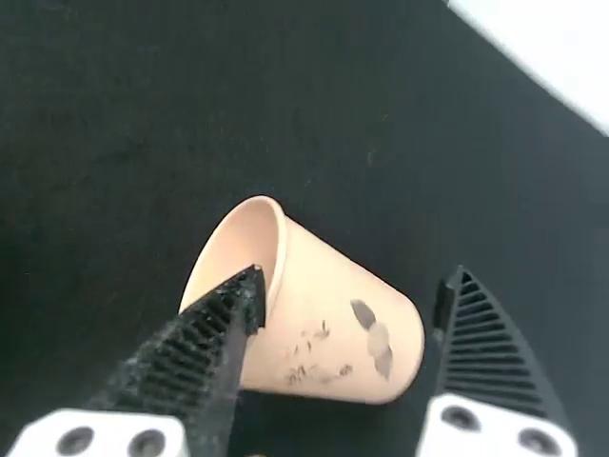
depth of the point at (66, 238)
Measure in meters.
The depth is 0.176 meters.

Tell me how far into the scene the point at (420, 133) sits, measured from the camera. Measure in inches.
Approximately 10.7 inches.

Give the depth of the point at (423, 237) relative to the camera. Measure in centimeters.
Maybe 25.7 centimeters.

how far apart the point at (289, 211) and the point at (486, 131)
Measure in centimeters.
I get 16.9 centimeters.

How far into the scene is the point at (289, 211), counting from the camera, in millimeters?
Looks like 221 millimeters.

